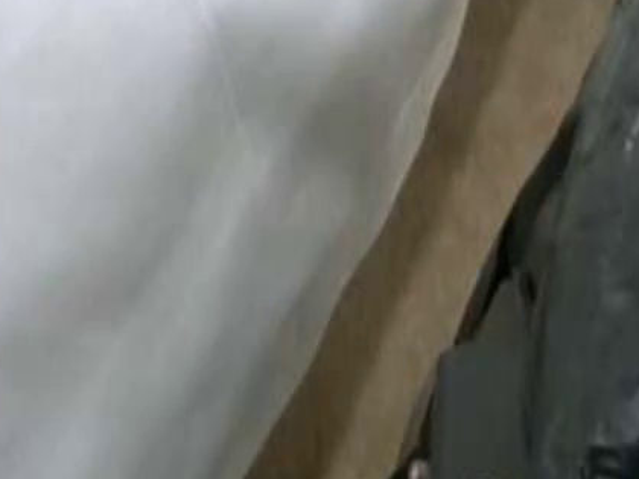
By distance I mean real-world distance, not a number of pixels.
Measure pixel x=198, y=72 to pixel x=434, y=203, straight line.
24.0 inches
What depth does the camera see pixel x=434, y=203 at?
28.5 inches
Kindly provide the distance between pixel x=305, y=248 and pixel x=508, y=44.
28.5 inches
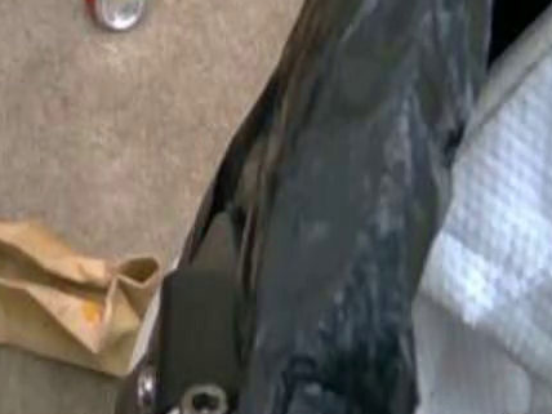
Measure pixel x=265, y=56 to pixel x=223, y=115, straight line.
2.9 inches
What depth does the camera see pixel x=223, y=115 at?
24.4 inches
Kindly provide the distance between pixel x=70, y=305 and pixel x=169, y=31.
11.1 inches
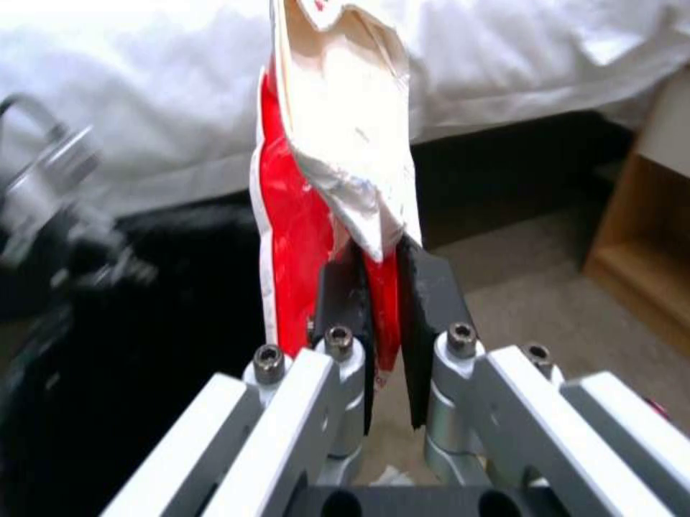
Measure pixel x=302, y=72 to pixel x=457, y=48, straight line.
19.6 inches
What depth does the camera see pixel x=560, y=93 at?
25.4 inches
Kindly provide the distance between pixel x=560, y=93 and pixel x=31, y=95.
31.0 inches
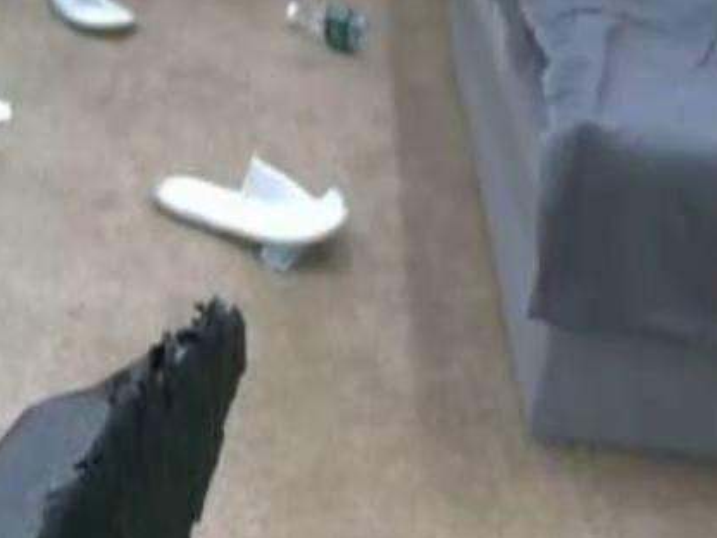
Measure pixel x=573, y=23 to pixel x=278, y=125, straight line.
24.9 inches
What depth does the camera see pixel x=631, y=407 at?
33.8 inches
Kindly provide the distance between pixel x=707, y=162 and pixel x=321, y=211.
20.3 inches
